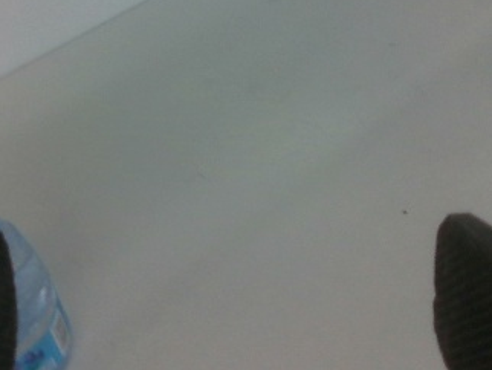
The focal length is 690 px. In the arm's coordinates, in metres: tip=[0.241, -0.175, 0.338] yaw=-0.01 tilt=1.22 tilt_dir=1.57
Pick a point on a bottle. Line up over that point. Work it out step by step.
Bottle: pixel (32, 283)
Spot straight below the gripper: below the picture
Gap right in the picture ≈ -0.113 m
Gap up in the picture ≈ 0.155 m
Picture right, in the arm's axes = (cos(yaw), sin(yaw)) = (cos(-0.01), sin(-0.01)) = (1.000, -0.010)
Picture up, in the arm's axes = (-sin(yaw), cos(yaw)) = (0.010, 1.000)
Move = gap right × picture right + gap up × picture up = -0.113 × (1.000, -0.010) + 0.155 × (0.010, 1.000) = (-0.111, 0.156) m
Target = tip + move = (0.241, -0.175) + (-0.111, 0.156) = (0.130, -0.019) m
Distance to move = √((-0.111)² + 0.156²) = 0.191 m
Lined up before the move (within 0.02 m)? 0.191 ≥ 0.02, so no
